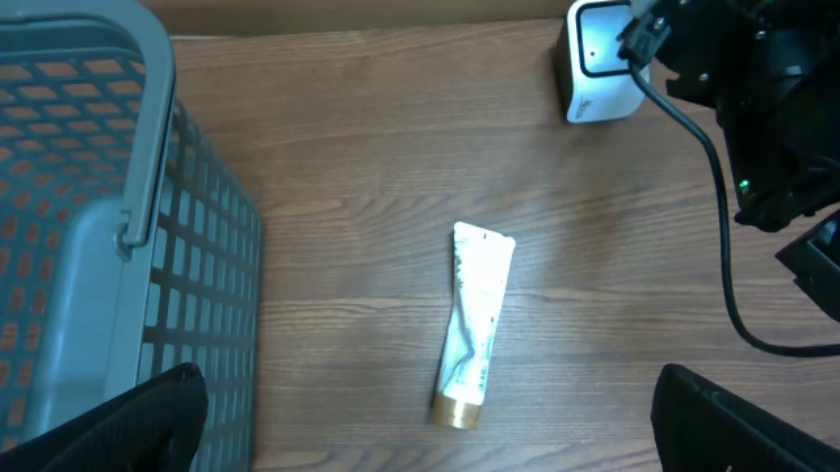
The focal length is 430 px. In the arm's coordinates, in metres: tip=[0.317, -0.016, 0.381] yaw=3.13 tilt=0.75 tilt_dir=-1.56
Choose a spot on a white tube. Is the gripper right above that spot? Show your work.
White tube: pixel (482, 247)
Going straight down, the gripper lands at: (426, 370)
Offset right in the picture ≈ 0.061 m
Offset up in the picture ≈ 0.132 m
Picture right, in the arm's axes = (cos(yaw), sin(yaw)) = (cos(3.13), sin(3.13)) = (-1.000, 0.012)
Picture up, in the arm's axes = (-sin(yaw), cos(yaw)) = (-0.012, -1.000)
Move = offset right × picture right + offset up × picture up = 0.061 × (-1.000, 0.012) + 0.132 × (-0.012, -1.000) = (-0.063, -0.131) m
Target = tip + move = (0.317, -0.016) + (-0.063, -0.131) = (0.254, -0.147) m
Distance to move = √((-0.063)² + (-0.131)²) = 0.145 m
Lined up (within 0.02 m)? 0.145 ≥ 0.02, so no
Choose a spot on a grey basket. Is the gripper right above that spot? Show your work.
Grey basket: pixel (133, 241)
Going straight down, the gripper lands at: (426, 370)
Offset right in the picture ≈ -0.156 m
Offset up in the picture ≈ 0.067 m
Picture right, in the arm's axes = (cos(yaw), sin(yaw)) = (cos(3.13), sin(3.13)) = (-1.000, 0.012)
Picture up, in the arm's axes = (-sin(yaw), cos(yaw)) = (-0.012, -1.000)
Move = offset right × picture right + offset up × picture up = -0.156 × (-1.000, 0.012) + 0.067 × (-0.012, -1.000) = (0.155, -0.069) m
Target = tip + move = (0.317, -0.016) + (0.155, -0.069) = (0.472, -0.085) m
Distance to move = √(0.155² + (-0.069)²) = 0.170 m
Lined up (within 0.02 m)? 0.170 ≥ 0.02, so no
